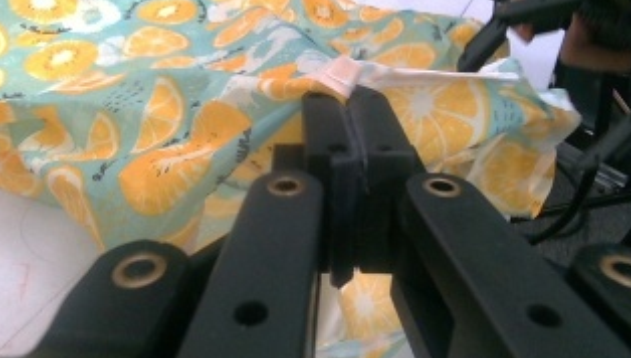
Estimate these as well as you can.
The spot at pixel (x=155, y=250) and the spot at pixel (x=117, y=238): how much farther off is the second one (m)?
Answer:
Around 0.120 meters deeper.
How much distance separates the camera from the spot at pixel (x=220, y=262) (m)?
Answer:
Close to 0.063 meters.
what is distance of the spot at pixel (x=91, y=115) to the camera
In m, please.
Answer:
I'd estimate 0.206 meters.
